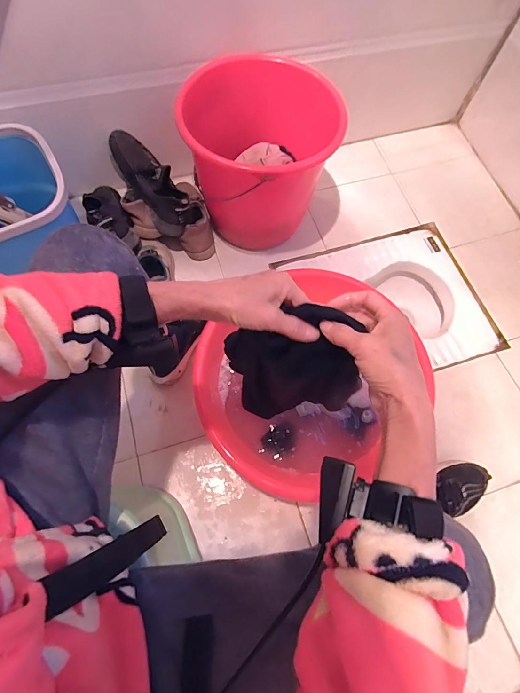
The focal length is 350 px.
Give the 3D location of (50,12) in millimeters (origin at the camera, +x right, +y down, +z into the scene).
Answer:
(-380, -605, 635)

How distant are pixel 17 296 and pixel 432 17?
47.85 inches

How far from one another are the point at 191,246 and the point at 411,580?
887 mm

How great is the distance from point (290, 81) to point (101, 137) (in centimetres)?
50.5

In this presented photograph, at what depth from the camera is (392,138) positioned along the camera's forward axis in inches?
45.89

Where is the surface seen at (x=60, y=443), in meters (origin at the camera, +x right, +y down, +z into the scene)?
(-0.216, 0.104, 0.378)

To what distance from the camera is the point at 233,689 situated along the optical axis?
290mm

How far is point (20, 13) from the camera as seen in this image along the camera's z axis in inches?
24.31

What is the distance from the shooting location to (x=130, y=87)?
2.734 ft

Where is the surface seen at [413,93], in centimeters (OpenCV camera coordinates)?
(48.9, -80.4, 111.2)

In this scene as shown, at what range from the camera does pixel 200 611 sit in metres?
0.348

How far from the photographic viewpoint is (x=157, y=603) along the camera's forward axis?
1.227 ft

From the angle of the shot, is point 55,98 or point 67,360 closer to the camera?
point 67,360

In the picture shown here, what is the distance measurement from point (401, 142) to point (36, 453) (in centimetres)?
132.3

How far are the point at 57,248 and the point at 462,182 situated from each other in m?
1.229

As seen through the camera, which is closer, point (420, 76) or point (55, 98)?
point (55, 98)

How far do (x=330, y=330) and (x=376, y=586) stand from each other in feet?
0.694

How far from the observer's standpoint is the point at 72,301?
288 millimetres

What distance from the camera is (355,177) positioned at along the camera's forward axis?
1.103 m

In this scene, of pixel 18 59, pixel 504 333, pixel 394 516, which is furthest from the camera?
pixel 504 333

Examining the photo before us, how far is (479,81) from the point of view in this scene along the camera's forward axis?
1.116 meters

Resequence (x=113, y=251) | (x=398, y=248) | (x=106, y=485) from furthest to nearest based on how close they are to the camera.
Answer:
(x=398, y=248)
(x=106, y=485)
(x=113, y=251)

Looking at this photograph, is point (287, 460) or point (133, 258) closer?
point (133, 258)
